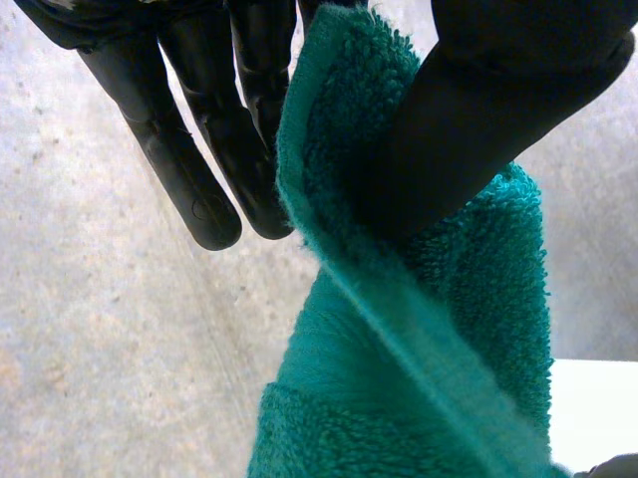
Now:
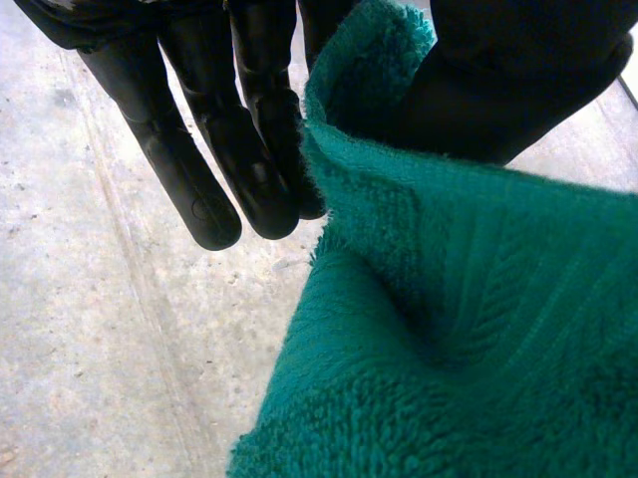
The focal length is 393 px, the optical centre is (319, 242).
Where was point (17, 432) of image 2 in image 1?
[63, 352]
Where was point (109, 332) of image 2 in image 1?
[141, 258]
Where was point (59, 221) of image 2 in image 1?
[81, 146]
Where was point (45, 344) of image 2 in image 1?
[80, 269]
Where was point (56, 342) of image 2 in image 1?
[91, 267]
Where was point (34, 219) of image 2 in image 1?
[56, 144]
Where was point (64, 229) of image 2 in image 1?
[87, 154]
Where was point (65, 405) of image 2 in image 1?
[106, 328]
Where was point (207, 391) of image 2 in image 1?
[243, 317]
